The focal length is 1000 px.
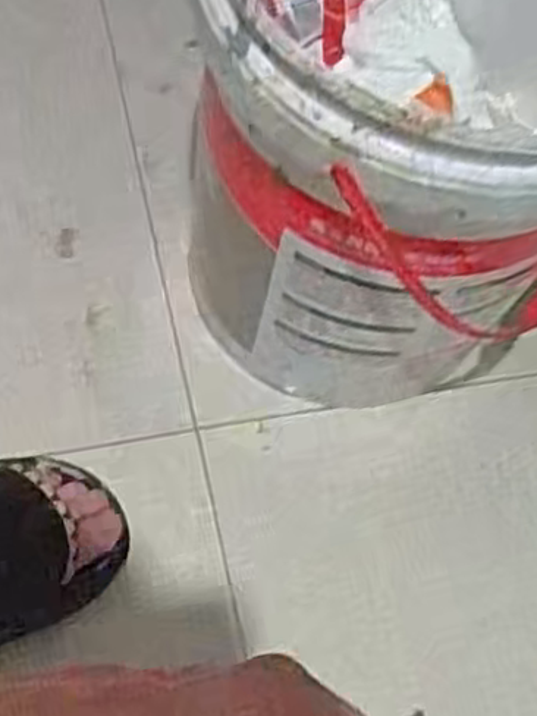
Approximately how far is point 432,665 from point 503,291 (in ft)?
1.004

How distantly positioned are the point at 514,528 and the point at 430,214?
0.376 metres

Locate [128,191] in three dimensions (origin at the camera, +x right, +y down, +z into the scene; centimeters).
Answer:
(-12.1, -14.1, 86.3)

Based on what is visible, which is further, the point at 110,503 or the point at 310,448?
the point at 310,448

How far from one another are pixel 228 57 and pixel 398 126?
0.331ft

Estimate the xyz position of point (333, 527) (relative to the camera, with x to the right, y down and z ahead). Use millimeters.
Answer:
(54, 142, 824)

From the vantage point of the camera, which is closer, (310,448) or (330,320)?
(330,320)

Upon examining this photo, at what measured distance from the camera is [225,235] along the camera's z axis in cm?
84.8

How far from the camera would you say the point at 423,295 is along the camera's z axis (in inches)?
25.53

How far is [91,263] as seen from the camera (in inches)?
34.53

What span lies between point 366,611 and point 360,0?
1.536 ft

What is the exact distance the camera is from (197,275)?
883 mm

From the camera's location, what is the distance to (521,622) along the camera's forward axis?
804 millimetres

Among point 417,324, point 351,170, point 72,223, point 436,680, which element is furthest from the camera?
point 72,223

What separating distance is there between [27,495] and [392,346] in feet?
0.944

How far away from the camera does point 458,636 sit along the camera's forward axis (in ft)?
2.619

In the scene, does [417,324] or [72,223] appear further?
[72,223]

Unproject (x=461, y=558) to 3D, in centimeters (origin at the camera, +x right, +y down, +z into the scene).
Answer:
(15.8, 16.6, 82.2)

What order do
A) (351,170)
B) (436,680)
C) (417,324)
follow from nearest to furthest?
(351,170), (417,324), (436,680)

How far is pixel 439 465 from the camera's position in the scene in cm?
84.5

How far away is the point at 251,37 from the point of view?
0.530 metres

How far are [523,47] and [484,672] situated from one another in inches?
19.38

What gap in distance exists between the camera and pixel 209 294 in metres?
0.881
